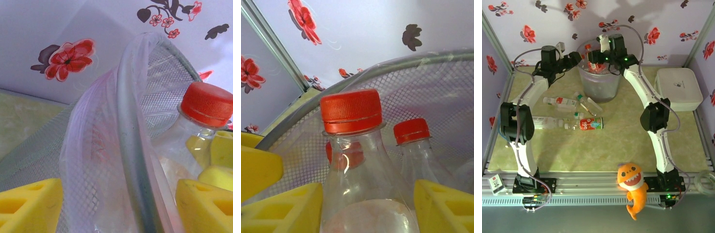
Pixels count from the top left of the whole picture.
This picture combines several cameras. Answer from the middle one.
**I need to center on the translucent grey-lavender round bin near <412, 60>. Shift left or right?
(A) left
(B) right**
B

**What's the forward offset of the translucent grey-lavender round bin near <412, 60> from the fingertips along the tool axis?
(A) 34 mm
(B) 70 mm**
B

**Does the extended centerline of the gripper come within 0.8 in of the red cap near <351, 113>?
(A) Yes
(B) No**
B

